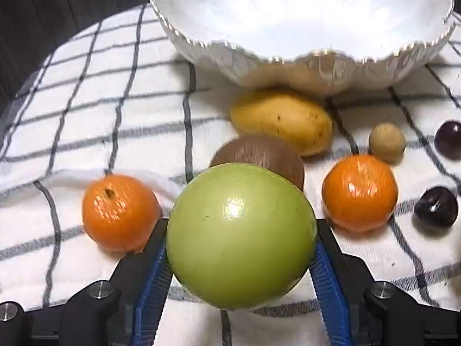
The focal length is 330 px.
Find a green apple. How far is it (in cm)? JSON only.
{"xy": [240, 229], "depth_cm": 8.8}
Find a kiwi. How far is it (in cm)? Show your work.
Position in the image: (264, 151)
Endpoints: (222, 146), (304, 167)
Size in pixels = √((304 - 222)² + (167 - 146)²) = 85 px
True size ≈ 4.8 cm
Distance from the camera = focal length × true size / size in pixels = 330 × 4.8 / 85 = 18.6 cm
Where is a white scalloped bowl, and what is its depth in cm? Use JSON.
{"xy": [321, 23], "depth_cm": 35.4}
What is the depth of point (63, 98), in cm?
31.1
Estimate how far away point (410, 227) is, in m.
0.188
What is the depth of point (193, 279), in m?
0.089
